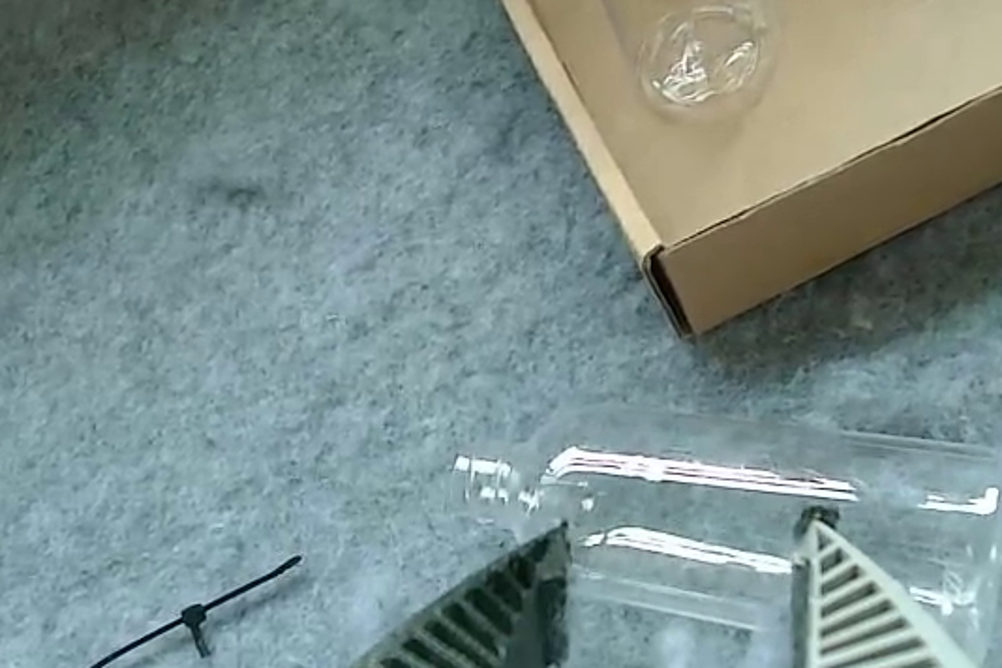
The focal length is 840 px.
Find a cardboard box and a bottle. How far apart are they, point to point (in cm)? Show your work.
Cardboard box: at (918, 91), depth ~ 21.1 cm
Bottle: at (680, 505), depth ~ 19.8 cm
Gap across the image ~ 11.8 cm
Depth gap = 21.1 - 19.8 = 1.3 cm
Total distance = sqrt(gap across the image**2 + depth gap**2) = sqrt(11.8**2 + 1.3**2) = 11.9 cm
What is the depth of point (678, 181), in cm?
22.4
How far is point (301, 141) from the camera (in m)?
0.275
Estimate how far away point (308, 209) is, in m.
0.264
